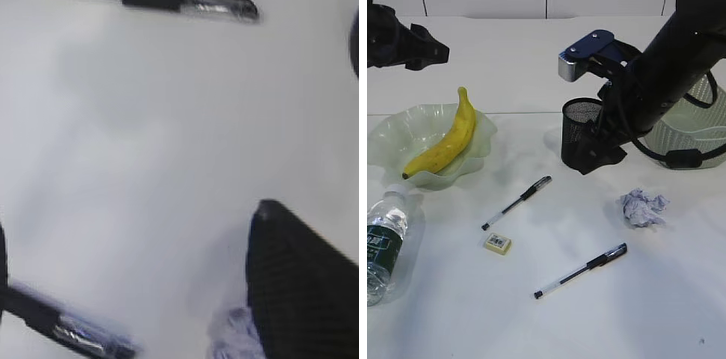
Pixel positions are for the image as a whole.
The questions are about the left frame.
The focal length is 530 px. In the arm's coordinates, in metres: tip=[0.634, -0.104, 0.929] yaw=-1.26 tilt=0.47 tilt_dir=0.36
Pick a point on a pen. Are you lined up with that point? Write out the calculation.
Pen: at (62, 327)
Where the gripper would land: (123, 169)
Offset right in the image: about -0.028 m
Offset up in the image: about -0.071 m
Image right, in the arm's axes = (cos(yaw), sin(yaw)) = (cos(-1.26), sin(-1.26)) = (0.306, -0.952)
Image up, in the arm's axes = (-sin(yaw), cos(yaw)) = (0.952, 0.306)
Move = offset right * image right + offset up * image up = -0.028 * (0.306, -0.952) + (-0.071) * (0.952, 0.306) = (-0.076, 0.005) m
Goal = tip + move = (0.634, -0.104) + (-0.076, 0.005) = (0.558, -0.099) m
Distance to move = sqrt((-0.076)^2 + 0.005^2) = 0.076 m
Lined up (within 0.02 m)? 0.076 >= 0.02, so no
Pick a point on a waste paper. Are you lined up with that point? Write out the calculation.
Waste paper: at (234, 347)
Where the gripper would land: (123, 169)
Offset right in the image: about 0.046 m
Offset up in the image: about -0.072 m
Image right, in the arm's axes = (cos(yaw), sin(yaw)) = (cos(-1.26), sin(-1.26)) = (0.306, -0.952)
Image up, in the arm's axes = (-sin(yaw), cos(yaw)) = (0.952, 0.306)
Move = offset right * image right + offset up * image up = 0.046 * (0.306, -0.952) + (-0.072) * (0.952, 0.306) = (-0.054, -0.066) m
Goal = tip + move = (0.634, -0.104) + (-0.054, -0.066) = (0.580, -0.170) m
Distance to move = sqrt((-0.054)^2 + (-0.066)^2) = 0.085 m
Lined up (within 0.02 m)? 0.085 >= 0.02, so no
